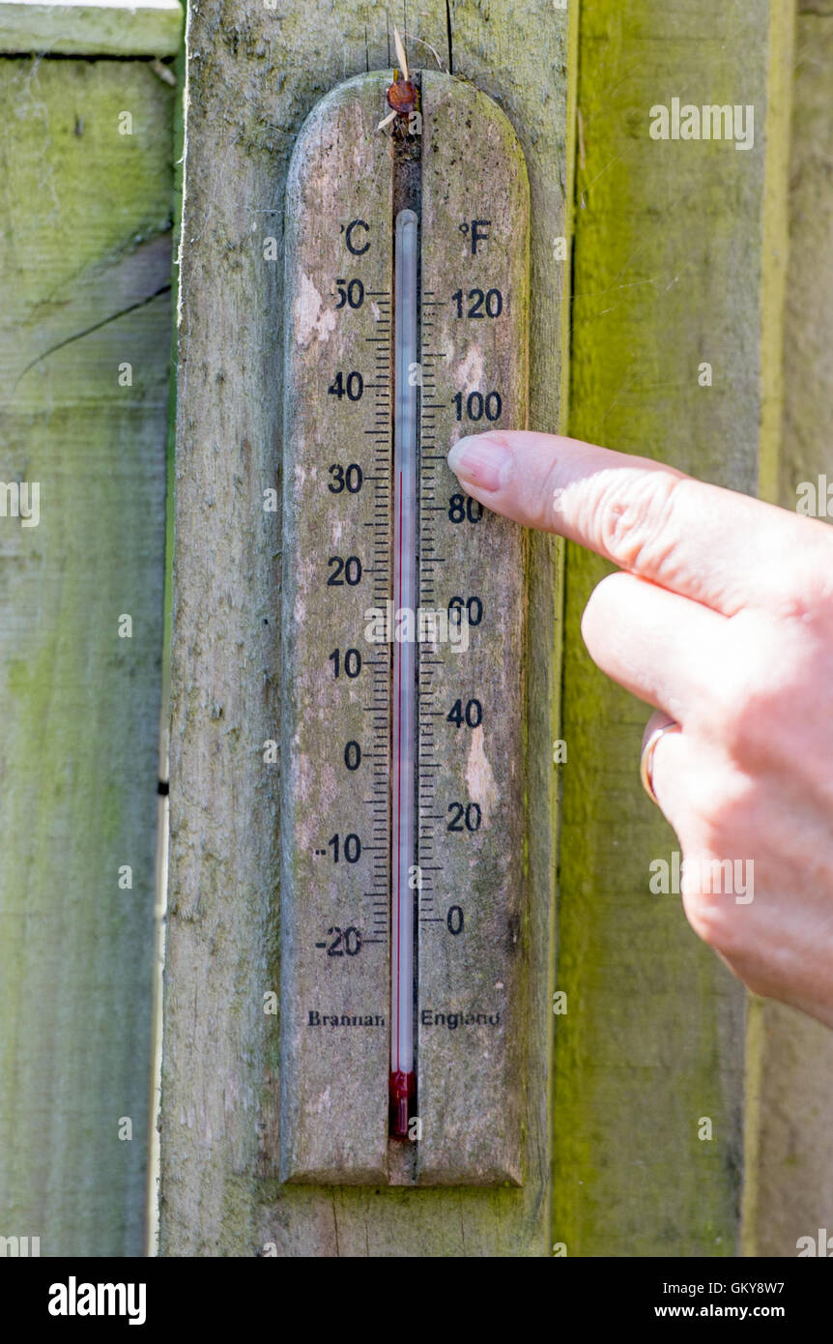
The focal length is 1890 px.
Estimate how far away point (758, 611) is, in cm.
30.0
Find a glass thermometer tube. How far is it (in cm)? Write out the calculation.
Location: (403, 667)
Edges: (403, 210), (403, 1137)
Size in pixels = 1137 - 210 = 927 px
True size ≈ 16.5 cm
Depth = focal length × true size / size in pixels = 1890 × 16.5 / 927 = 33.6 cm
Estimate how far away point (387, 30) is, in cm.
34.0
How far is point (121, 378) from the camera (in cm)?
37.0
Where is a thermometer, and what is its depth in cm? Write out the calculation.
Location: (401, 644)
Edges: (401, 55), (401, 1176)
Size in pixels = 1176 - 55 = 1121 px
True size ≈ 20.0 cm
Depth = focal length × true size / size in pixels = 1890 × 20.0 / 1121 = 33.7 cm
